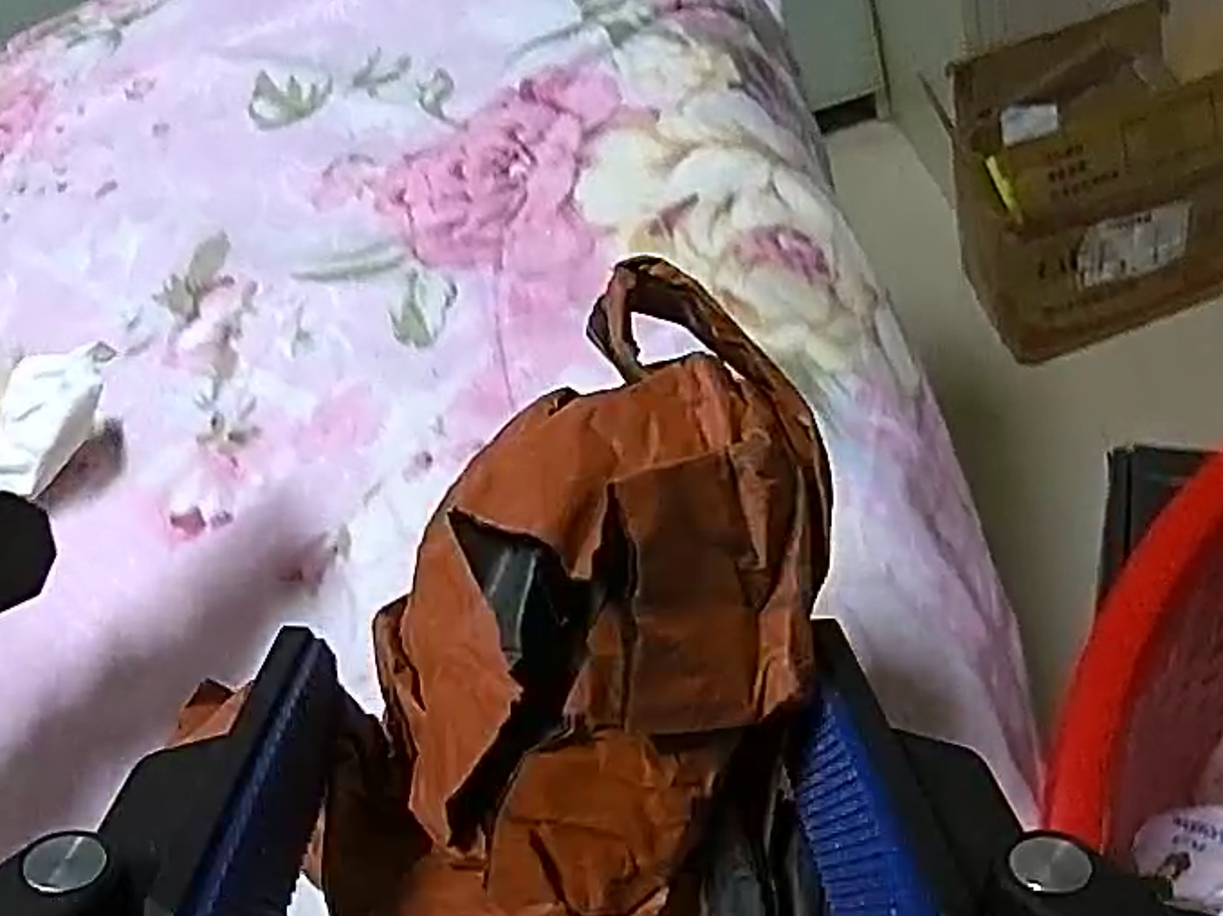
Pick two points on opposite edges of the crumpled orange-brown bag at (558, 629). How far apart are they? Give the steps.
Physical span ~ 4.2 cm
Edges: (406, 591), (811, 694)
Span in pixels = sqrt((811 - 406)**2 + (694 - 591)**2) = 418 px
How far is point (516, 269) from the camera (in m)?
0.259
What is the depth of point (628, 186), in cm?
27.1
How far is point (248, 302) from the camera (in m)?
0.283
